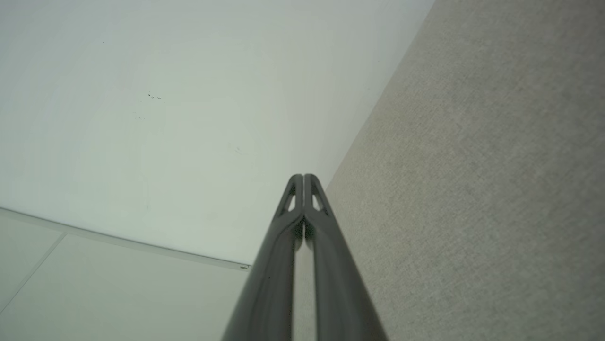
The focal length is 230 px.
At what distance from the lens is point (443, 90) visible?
9.13 inches

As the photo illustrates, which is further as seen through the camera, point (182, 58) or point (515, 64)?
point (182, 58)

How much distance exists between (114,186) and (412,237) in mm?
953

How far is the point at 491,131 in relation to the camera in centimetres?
16.9

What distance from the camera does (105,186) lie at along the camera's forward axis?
79.3 cm

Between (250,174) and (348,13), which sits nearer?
(348,13)

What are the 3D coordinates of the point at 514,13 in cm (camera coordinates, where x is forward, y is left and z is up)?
(17.6, -17.2, 12.4)

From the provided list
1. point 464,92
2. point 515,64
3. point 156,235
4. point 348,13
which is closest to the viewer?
point 515,64

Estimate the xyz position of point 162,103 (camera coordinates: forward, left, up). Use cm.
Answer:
(62.9, 38.4, 17.6)

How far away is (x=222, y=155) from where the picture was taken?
72.0cm

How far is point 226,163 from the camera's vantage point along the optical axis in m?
0.74

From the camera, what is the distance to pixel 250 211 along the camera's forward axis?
86.1 cm

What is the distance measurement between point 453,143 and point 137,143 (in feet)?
2.65

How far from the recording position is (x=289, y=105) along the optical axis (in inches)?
24.61

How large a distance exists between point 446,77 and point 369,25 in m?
0.36

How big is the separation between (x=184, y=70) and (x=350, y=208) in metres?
0.53

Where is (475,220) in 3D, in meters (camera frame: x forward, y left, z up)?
(0.162, -0.125, -0.038)

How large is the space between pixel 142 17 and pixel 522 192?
28.62 inches

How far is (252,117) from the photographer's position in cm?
64.6

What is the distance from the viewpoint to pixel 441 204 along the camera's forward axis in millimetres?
194

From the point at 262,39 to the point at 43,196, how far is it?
3.279 feet

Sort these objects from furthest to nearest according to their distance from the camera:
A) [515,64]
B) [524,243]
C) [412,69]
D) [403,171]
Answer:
1. [412,69]
2. [403,171]
3. [515,64]
4. [524,243]

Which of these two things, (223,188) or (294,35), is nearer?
(294,35)
